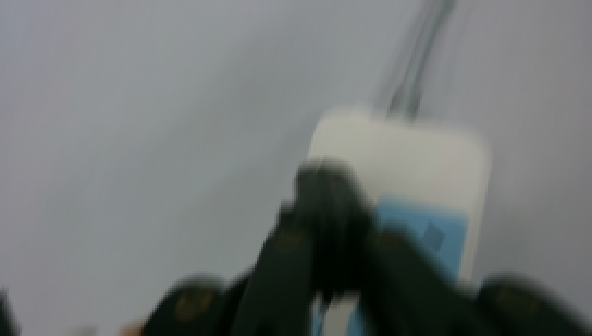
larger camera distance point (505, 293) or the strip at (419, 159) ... the strip at (419, 159)
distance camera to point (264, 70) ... 17.6 cm
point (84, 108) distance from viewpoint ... 19.8 cm
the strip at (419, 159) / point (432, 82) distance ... 5.6 cm
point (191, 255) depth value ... 16.7 cm
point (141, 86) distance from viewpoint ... 19.2 cm
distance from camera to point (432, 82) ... 15.6 cm
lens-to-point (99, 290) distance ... 17.5 cm
